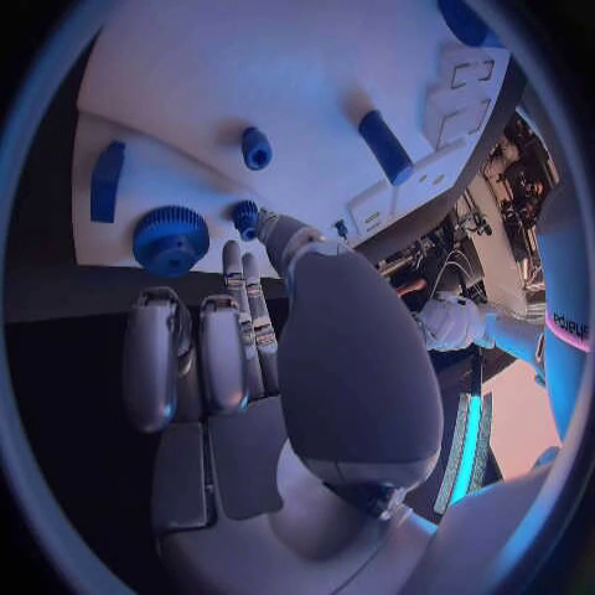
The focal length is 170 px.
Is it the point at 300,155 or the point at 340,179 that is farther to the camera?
the point at 340,179

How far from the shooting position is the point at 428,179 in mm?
164

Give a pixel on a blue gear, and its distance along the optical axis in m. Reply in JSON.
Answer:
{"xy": [169, 239], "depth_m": 0.096}

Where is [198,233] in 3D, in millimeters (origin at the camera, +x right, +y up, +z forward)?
(-71, 39, 111)

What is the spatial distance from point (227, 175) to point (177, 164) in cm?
2.9

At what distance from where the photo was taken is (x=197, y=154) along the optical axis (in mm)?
63

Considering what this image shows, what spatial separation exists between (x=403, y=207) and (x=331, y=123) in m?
0.23

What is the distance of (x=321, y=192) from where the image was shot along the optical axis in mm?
141

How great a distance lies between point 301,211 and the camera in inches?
6.28

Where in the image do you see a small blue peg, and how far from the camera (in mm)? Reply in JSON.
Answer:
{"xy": [247, 220], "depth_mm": 116}

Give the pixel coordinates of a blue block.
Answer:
(108, 182)

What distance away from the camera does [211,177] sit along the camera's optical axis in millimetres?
82

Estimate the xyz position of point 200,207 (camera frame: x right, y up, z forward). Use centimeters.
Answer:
(-6.5, 5.1, 10.1)

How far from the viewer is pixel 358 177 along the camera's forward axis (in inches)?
5.39

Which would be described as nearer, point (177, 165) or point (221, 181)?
point (177, 165)

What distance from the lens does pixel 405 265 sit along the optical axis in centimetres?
142.5

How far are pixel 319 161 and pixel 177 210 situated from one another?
10.1 centimetres

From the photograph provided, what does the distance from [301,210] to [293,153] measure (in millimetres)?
72

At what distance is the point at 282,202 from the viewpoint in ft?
0.44

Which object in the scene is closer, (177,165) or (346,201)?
(177,165)
